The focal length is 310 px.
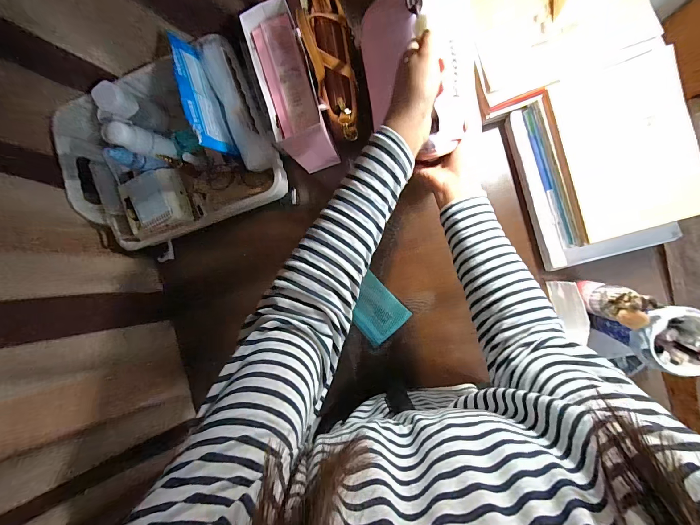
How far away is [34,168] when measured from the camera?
1.728 ft

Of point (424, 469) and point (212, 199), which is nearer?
point (424, 469)

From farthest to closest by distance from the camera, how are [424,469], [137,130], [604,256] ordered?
[604,256] > [137,130] > [424,469]

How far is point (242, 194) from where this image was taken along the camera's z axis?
0.592m

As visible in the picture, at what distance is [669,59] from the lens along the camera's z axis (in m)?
0.479

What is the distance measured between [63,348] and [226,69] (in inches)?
22.37

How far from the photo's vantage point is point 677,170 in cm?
49.7

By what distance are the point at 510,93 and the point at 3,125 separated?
33.26 inches

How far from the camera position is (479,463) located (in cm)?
22.3

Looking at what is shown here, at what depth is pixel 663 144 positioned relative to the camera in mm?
502

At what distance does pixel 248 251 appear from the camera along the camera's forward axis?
813 mm

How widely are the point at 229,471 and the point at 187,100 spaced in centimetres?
48.2

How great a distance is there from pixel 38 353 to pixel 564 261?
3.046 ft

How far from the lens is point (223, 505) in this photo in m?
0.168

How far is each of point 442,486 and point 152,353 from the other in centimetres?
72.1

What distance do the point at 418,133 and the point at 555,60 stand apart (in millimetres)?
402

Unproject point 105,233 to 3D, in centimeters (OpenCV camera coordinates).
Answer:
(-49.1, -5.8, 62.6)

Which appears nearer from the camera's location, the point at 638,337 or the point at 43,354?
the point at 638,337

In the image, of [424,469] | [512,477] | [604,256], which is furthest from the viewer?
[604,256]

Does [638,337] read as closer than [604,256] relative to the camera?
Yes

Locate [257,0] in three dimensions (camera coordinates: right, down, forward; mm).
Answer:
(-130, -369, 440)

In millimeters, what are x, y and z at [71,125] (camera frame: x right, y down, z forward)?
(-515, -253, 577)

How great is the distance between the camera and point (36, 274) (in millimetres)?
517
